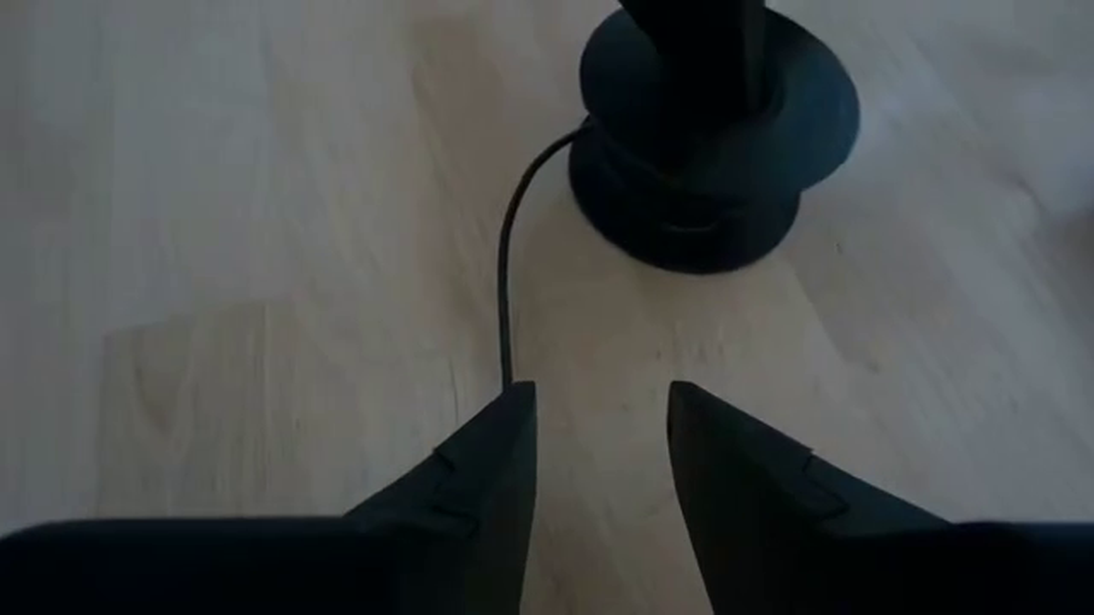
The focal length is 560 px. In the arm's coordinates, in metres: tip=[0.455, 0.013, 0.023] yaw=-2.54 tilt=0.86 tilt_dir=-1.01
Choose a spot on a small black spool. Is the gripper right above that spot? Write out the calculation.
Small black spool: pixel (720, 94)
Where the gripper would land: (596, 434)
Gap right in the image ≈ 0.026 m
Gap up in the image ≈ 0.068 m
Image right, in the arm's axes = (cos(yaw), sin(yaw)) = (cos(-2.54), sin(-2.54)) = (-0.824, -0.566)
Image up, in the arm's axes = (-sin(yaw), cos(yaw)) = (0.566, -0.824)
Move = gap right × image right + gap up × image up = 0.026 × (-0.824, -0.566) + 0.068 × (0.566, -0.824) = (0.017, -0.071) m
New position = tip + move = (0.455, 0.013) + (0.017, -0.071) = (0.472, -0.058) m
Length of the move = √(0.017² + (-0.071)²) = 0.073 m
Lined up (within 0.02 m)? 0.073 ≥ 0.02, so no
